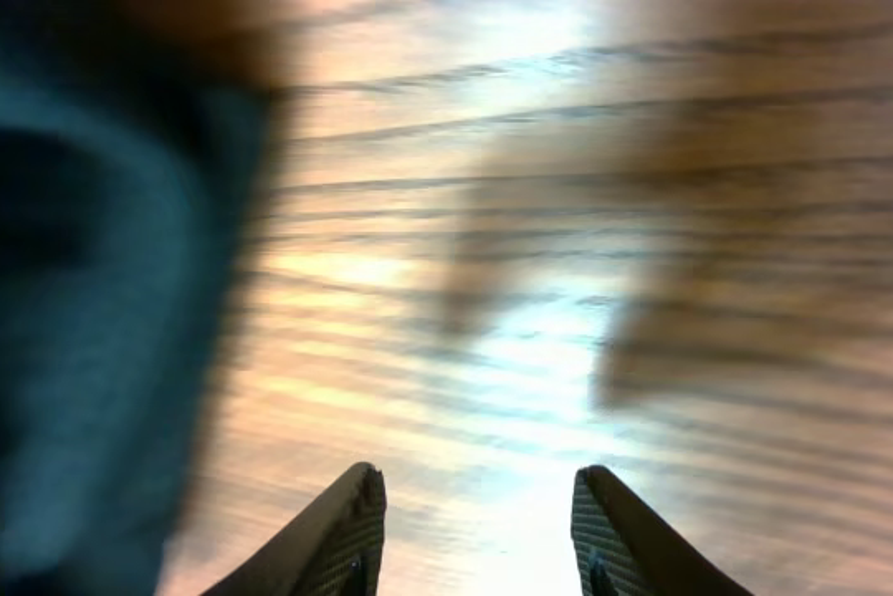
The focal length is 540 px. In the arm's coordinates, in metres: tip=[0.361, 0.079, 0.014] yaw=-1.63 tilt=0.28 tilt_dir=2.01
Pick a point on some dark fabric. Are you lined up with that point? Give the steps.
Dark fabric: pixel (108, 143)
Spot straight below the gripper: (503, 401)
Gap right in the picture ≈ -0.079 m
Gap up in the picture ≈ 0.050 m
Picture right, in the arm's axes = (cos(yaw), sin(yaw)) = (cos(-1.63), sin(-1.63)) = (-0.059, -0.998)
Picture up, in the arm's axes = (-sin(yaw), cos(yaw)) = (0.998, -0.059)
Move = gap right × picture right + gap up × picture up = -0.079 × (-0.059, -0.998) + 0.050 × (0.998, -0.059) = (0.055, 0.076) m
New position = tip + move = (0.361, 0.079) + (0.055, 0.076) = (0.416, 0.155) m
Distance to move = √(0.055² + 0.076²) = 0.094 m
Lined up (within 0.02 m)? 0.094 ≥ 0.02, so no
